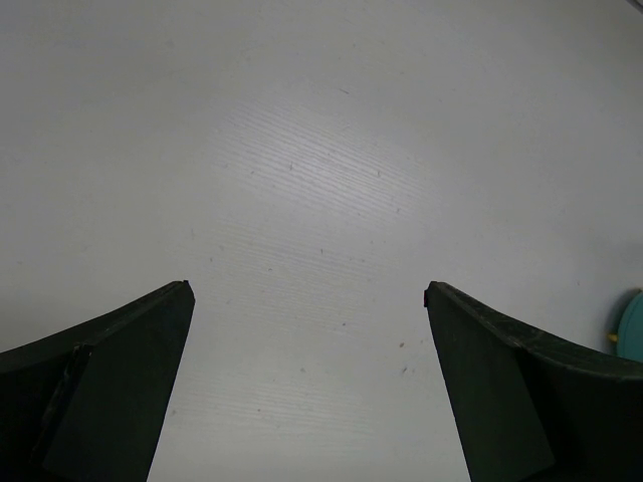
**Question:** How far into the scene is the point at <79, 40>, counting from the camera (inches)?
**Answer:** Approx. 11.0 in.

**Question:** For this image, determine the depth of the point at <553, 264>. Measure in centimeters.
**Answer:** Approx. 47.7 cm.

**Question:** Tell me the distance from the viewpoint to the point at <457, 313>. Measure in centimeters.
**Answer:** Approx. 11.8 cm.

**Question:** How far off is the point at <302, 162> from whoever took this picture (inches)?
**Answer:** Approx. 13.7 in.

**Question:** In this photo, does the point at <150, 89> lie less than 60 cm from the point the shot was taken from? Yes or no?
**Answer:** Yes.

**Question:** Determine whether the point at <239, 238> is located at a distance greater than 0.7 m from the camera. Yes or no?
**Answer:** No.

